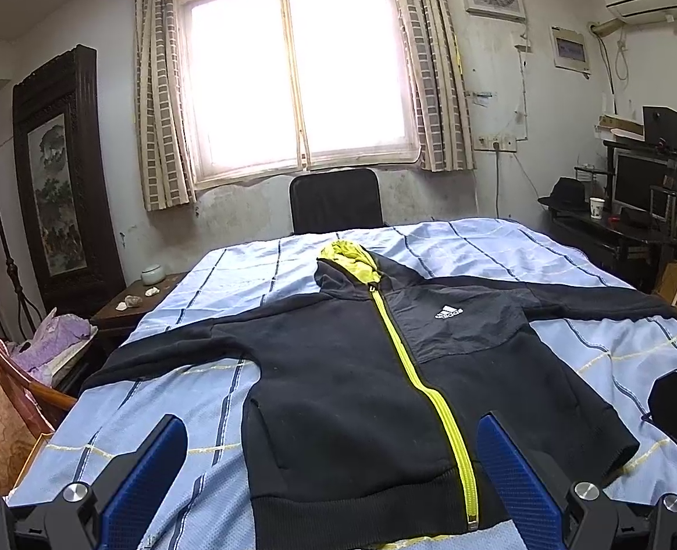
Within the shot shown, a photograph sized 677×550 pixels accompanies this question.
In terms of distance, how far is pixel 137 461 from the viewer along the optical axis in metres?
0.07

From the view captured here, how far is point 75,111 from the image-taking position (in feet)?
4.50

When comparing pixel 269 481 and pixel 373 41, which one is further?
pixel 373 41

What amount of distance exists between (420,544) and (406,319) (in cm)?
34.4

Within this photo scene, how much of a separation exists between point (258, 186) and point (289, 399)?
5.149 ft

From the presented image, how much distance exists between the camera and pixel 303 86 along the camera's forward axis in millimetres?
1600

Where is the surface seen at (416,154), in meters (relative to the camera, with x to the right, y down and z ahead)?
(0.375, -0.591, 1.654)

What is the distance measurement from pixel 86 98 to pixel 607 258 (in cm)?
260.1

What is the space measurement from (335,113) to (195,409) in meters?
1.60

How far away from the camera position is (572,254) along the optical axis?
2.291ft

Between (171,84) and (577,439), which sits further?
(171,84)

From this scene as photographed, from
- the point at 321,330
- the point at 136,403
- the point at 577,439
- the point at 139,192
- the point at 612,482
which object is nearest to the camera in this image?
the point at 612,482

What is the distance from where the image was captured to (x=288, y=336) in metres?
0.51

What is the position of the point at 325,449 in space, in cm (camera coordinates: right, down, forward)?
(-1.1, 14.2, 26.8)

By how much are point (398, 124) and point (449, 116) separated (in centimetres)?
28.8

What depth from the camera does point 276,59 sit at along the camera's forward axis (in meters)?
1.55

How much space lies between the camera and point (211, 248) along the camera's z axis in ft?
6.02

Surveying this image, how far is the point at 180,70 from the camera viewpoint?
1.45 meters

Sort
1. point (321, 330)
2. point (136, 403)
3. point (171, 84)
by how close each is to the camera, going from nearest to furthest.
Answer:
point (136, 403) < point (321, 330) < point (171, 84)

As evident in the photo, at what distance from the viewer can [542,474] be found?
0.229 feet

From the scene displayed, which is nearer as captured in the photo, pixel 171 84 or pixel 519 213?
pixel 171 84

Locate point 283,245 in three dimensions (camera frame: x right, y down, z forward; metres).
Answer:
(-0.155, -0.086, 1.009)

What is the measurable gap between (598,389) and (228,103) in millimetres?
1870
